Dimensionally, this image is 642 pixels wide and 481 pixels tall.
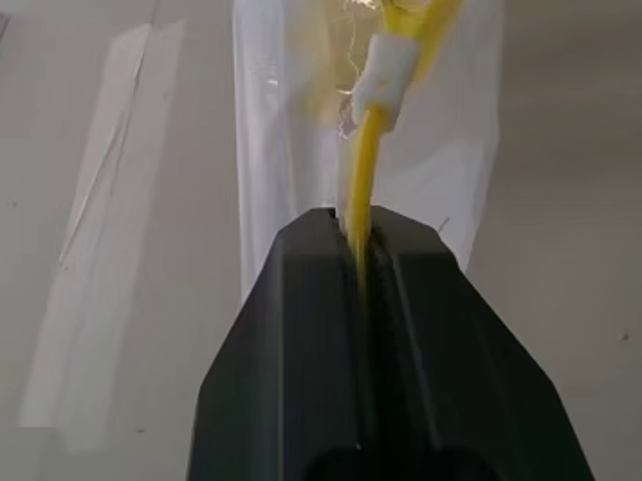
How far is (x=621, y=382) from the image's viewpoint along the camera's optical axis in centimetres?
13.1

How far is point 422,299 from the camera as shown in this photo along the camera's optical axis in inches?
2.88

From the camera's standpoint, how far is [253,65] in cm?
22.3

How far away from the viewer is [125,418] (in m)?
0.228

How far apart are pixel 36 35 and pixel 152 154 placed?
0.190 meters

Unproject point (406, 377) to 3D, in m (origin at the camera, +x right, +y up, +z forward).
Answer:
(0.008, -0.012, 0.066)

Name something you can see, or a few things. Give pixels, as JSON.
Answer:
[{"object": "clear plastic bag", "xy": [296, 125]}]

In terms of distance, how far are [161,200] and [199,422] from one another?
0.195m

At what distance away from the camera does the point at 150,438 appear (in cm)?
21.7

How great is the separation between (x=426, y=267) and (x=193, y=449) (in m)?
0.030

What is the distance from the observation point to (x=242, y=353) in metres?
0.070

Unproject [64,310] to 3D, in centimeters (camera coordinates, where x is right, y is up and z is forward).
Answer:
(-10.1, -2.8, 27.7)

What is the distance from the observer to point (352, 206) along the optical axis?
0.089 meters

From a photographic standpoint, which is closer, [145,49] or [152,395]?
[152,395]

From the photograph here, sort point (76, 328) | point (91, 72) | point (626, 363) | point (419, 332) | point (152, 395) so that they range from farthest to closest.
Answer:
point (91, 72)
point (76, 328)
point (152, 395)
point (626, 363)
point (419, 332)

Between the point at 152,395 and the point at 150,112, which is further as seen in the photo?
the point at 150,112

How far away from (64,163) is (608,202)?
252mm

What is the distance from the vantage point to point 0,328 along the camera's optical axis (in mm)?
309
